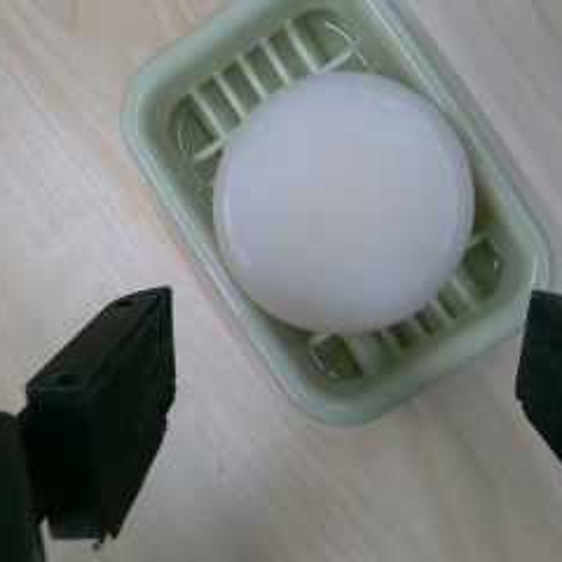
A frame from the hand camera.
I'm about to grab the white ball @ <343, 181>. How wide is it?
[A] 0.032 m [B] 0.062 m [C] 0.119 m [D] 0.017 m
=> [B]
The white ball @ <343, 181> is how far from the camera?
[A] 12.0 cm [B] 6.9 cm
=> [A]
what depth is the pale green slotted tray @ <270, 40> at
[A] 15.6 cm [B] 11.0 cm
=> [A]
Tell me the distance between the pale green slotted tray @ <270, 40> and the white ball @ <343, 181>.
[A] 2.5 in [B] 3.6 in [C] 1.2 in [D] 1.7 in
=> [A]
